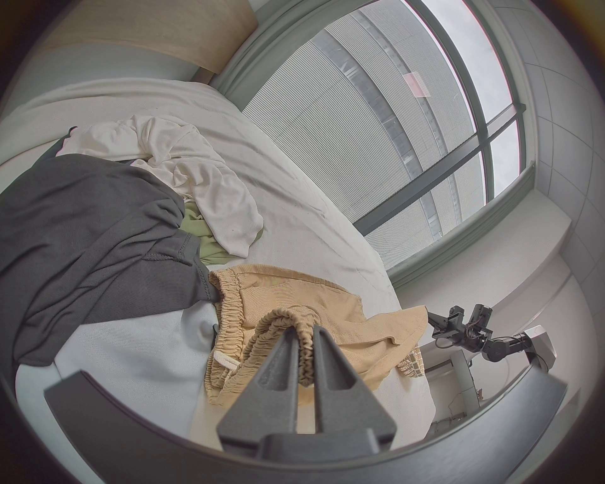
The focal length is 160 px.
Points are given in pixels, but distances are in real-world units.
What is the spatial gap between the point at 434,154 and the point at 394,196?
1.767 feet

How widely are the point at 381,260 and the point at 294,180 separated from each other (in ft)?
4.04

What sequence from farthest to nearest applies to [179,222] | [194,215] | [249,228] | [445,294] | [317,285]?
[445,294]
[317,285]
[249,228]
[194,215]
[179,222]

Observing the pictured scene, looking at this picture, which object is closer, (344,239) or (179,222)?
(179,222)

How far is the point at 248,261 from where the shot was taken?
0.27m

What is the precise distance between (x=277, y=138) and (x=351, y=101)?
1.858 ft

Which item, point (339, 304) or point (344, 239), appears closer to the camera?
point (339, 304)

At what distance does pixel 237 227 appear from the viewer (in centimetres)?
25.6

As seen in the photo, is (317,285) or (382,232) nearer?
(317,285)

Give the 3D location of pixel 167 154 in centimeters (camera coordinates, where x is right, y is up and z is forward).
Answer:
(-18.5, 12.1, 16.8)

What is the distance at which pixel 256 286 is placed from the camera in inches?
8.68

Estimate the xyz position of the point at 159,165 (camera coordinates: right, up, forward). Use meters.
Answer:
(-0.188, 0.102, 0.160)

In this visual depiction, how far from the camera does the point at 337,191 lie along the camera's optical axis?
4.233ft

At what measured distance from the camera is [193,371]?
11.0cm

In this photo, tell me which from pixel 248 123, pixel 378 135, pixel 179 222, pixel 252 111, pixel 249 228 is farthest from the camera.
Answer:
pixel 378 135

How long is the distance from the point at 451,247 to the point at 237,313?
222.1cm

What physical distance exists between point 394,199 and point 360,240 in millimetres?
565

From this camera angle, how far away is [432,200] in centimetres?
124.3

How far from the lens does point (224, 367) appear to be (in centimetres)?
12.4

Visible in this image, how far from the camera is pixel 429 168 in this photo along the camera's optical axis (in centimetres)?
116.0

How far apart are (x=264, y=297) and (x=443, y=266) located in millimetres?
2268

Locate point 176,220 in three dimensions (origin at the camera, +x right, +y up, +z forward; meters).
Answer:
(-0.144, 0.026, 0.159)

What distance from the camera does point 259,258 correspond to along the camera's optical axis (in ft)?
0.94
